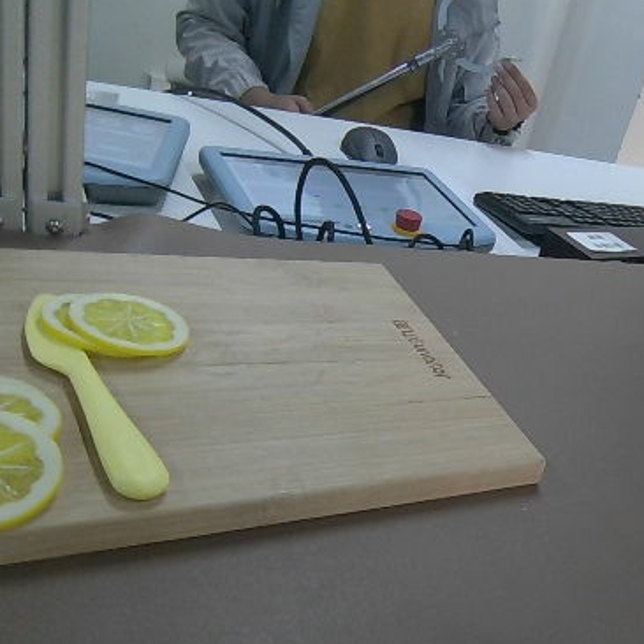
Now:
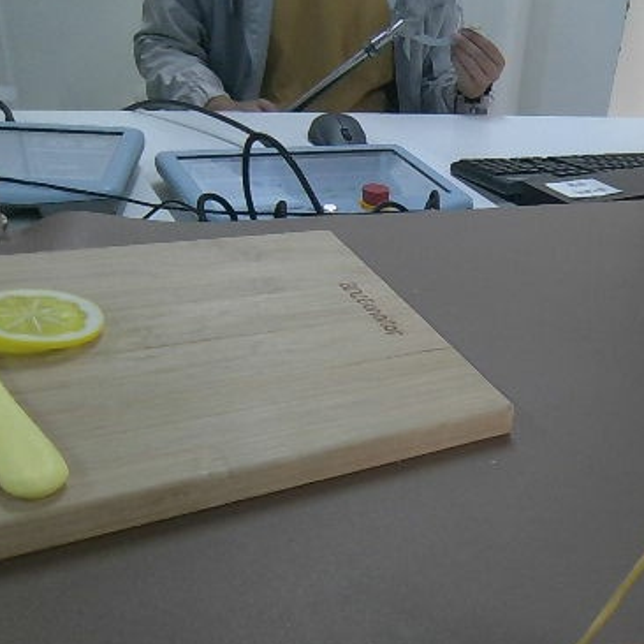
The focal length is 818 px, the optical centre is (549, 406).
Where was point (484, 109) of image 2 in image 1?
[509, 142]
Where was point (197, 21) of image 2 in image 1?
[243, 10]
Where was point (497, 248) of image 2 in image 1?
[527, 299]
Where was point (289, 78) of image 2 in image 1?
[323, 79]
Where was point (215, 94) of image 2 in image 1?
[254, 84]
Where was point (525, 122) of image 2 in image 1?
[546, 160]
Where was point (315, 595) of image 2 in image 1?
[373, 615]
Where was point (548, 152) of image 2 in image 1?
[565, 194]
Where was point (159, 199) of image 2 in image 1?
[200, 194]
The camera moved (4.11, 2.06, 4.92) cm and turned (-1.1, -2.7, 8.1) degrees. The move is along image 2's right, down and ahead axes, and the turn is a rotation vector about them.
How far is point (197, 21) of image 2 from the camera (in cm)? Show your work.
Same point in image 1: (243, 10)
Lens distortion: small
With the camera's turn undone = (243, 10) rotated by (1.1, 2.7, -8.1) degrees = (231, 42)
Parallax in x = 231 - 197 = 34 px
Pixels from centre = 231 - 549 = -318 px
Depth = (focal length × move right - pixels from centre × move ahead) / parallax = (818 × 4.11 - (-318) × 4.92) / 34 = (3361.98 - (-1564.56)) / 34 = 4926.54 / 34 = 144.9 cm
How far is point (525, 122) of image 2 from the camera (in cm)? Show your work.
Same point in image 1: (546, 160)
Lens distortion: small
With the camera's turn undone = (546, 160) rotated by (1.1, 2.7, -8.1) degrees = (549, 143)
Parallax in x = 549 - 525 = 24 px
Pixels from centre = 549 - 549 = 0 px
Depth = (focal length × move right - pixels from centre × move ahead) / parallax = (818 × 4.11 - 0 × 4.92) / 24 = (3361.98 - 0) / 24 = 3361.98 / 24 = 140.1 cm
